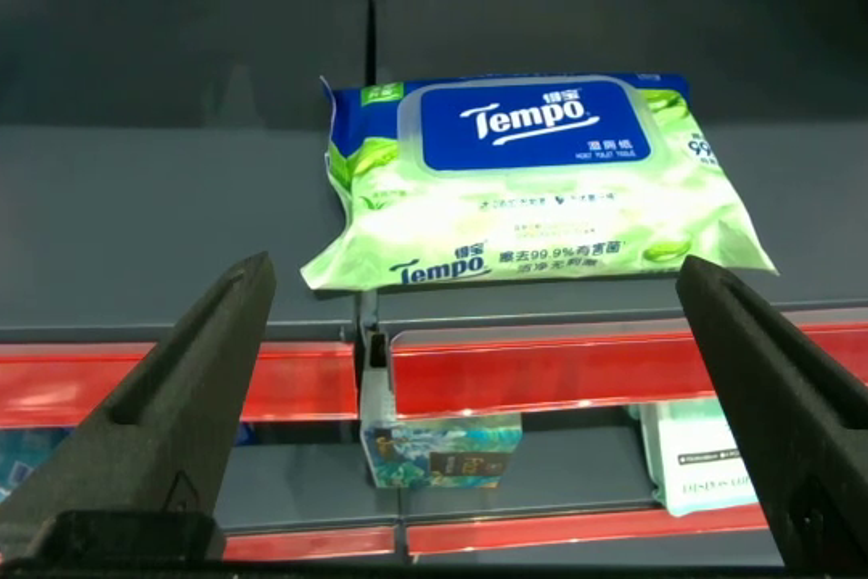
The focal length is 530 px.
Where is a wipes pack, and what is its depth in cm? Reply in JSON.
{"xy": [511, 177], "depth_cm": 21.8}
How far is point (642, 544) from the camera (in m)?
0.597
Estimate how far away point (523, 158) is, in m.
0.222
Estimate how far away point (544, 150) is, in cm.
22.4
